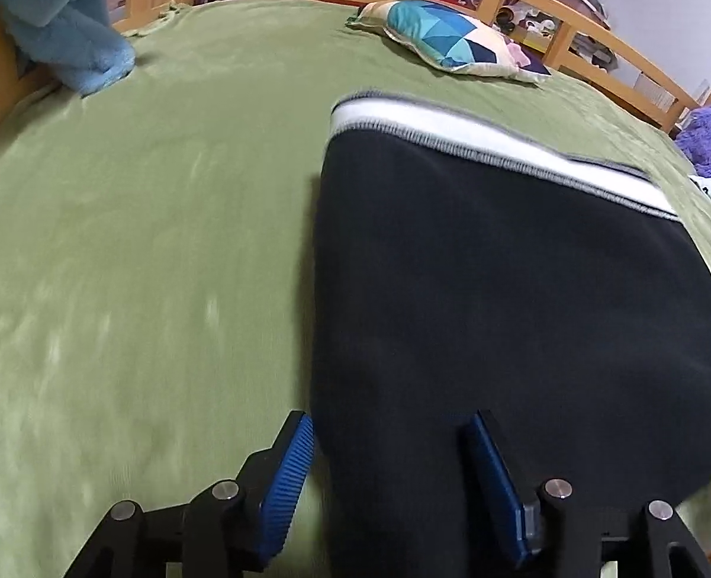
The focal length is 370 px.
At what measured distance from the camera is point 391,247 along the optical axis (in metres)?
0.154

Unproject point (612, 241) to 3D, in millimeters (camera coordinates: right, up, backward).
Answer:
(154, 33, -181)

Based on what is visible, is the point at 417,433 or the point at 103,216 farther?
the point at 103,216

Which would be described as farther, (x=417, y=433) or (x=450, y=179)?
(x=450, y=179)

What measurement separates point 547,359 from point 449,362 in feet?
0.158

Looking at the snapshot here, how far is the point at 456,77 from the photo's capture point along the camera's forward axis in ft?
1.714

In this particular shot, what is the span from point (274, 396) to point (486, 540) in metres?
0.103

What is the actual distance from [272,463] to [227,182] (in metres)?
0.211

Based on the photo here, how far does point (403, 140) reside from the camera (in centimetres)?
18.8

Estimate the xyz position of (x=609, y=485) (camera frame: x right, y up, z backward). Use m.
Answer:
(0.101, -0.077, -0.104)

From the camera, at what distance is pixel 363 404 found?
11.6 centimetres

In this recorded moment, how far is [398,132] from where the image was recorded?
0.190m

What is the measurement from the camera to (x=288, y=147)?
0.285 meters

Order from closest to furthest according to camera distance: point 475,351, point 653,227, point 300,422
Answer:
point 300,422 < point 475,351 < point 653,227

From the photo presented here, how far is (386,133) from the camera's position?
0.621 feet

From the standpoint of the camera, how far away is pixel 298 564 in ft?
0.353

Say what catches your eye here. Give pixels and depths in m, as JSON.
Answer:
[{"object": "black pants", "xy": [515, 301], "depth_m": 0.153}, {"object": "green bed", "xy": [101, 271], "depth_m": 0.178}]

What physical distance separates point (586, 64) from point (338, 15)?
819 millimetres
